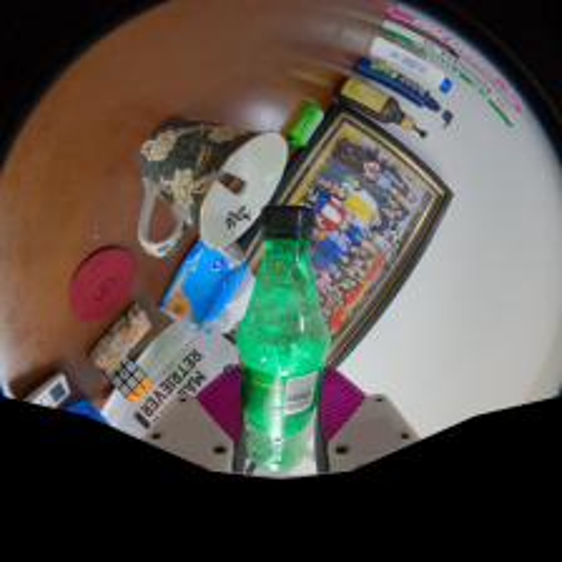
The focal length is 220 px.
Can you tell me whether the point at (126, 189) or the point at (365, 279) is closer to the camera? point at (126, 189)
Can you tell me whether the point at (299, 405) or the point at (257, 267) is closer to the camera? point at (299, 405)
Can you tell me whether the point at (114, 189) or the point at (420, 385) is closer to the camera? point at (114, 189)
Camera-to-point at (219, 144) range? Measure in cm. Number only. 10.4
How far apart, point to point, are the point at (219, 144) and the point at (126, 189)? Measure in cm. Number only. 9.7
